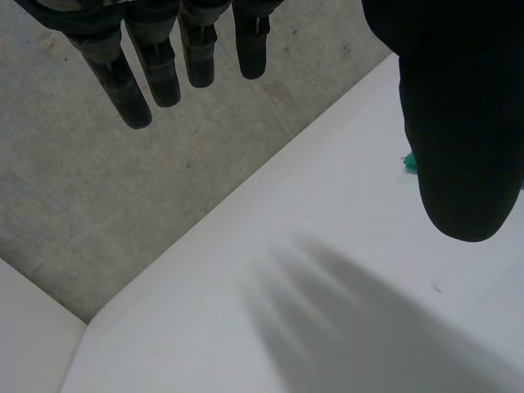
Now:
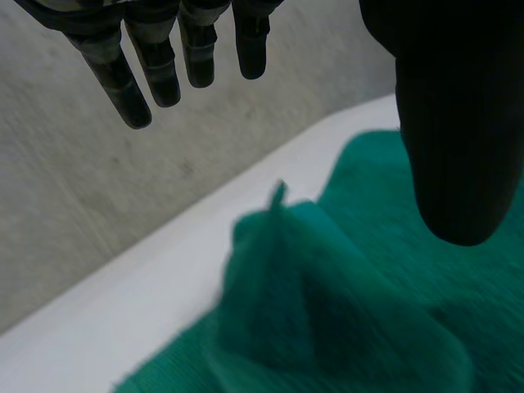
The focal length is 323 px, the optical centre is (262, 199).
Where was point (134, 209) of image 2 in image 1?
[305, 93]
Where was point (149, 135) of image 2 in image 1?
[311, 21]
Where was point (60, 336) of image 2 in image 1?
[289, 181]
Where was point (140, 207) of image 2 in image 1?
[309, 91]
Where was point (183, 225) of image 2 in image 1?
[354, 101]
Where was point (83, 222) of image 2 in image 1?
[268, 107]
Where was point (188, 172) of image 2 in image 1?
[347, 53]
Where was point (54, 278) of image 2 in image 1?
[254, 154]
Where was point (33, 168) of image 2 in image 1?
[228, 64]
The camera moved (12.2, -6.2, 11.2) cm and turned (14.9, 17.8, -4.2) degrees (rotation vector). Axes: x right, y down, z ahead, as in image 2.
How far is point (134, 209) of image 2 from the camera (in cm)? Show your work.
Same point in image 1: (305, 93)
Lens distortion: small
Without the rotation = (305, 93) rotated by (-14.9, -17.8, 4.2) degrees = (208, 180)
Parallax in x = 208 - 134 = 74 px
Pixels from centre = 208 - 262 = -54 px
Depth = (focal length * move right - pixels from centre * move ahead) / parallax = (323 * 12.2 - (-54) * 11.2) / 74 = (3940.6 - (-604.8)) / 74 = 4545.4 / 74 = 61.4 cm
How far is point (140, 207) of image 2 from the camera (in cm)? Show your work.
Same point in image 1: (309, 91)
Lens distortion: small
Without the rotation = (309, 91) rotated by (-14.9, -17.8, 4.2) degrees = (212, 179)
Parallax in x = 212 - 140 = 72 px
Pixels from centre = 212 - 262 = -50 px
Depth = (focal length * move right - pixels from centre * move ahead) / parallax = (323 * 12.2 - (-50) * 11.2) / 72 = (3940.6 - (-560)) / 72 = 4500.6 / 72 = 62.5 cm
